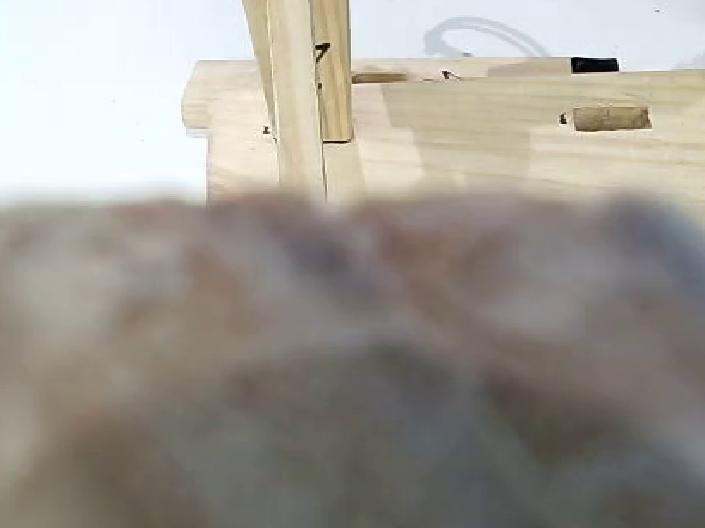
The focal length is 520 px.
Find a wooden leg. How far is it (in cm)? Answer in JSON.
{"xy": [296, 126], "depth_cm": 16.7}
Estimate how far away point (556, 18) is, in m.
0.319
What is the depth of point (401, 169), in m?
0.196
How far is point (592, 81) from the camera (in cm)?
23.1
